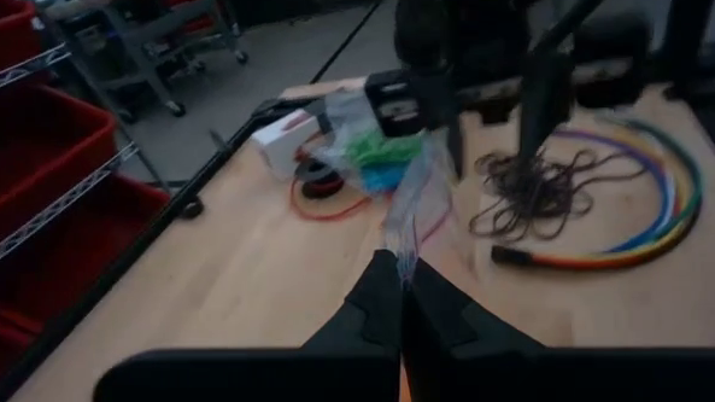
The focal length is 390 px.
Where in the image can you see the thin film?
(408,217)

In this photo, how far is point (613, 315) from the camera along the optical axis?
316 millimetres

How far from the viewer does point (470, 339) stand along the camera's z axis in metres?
0.061

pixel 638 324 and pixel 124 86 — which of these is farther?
pixel 124 86

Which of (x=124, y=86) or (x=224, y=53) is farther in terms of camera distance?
(x=224, y=53)

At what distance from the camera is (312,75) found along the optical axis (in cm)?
329.0

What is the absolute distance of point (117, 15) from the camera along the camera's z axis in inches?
120.42

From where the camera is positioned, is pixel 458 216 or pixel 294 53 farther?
pixel 294 53

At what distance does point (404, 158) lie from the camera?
20.83 inches

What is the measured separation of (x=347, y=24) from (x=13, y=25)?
3.716 m

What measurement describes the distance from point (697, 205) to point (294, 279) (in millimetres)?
425

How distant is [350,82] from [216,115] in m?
2.575

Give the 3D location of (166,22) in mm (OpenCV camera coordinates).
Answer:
(-1670, -1565, 3431)

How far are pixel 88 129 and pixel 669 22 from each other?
1.479 metres

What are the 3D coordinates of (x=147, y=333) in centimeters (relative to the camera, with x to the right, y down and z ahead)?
(-24.1, 15.2, 44.9)

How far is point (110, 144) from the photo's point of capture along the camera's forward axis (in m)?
1.256

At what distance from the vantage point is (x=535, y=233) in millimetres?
404

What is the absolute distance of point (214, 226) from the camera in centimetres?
58.7
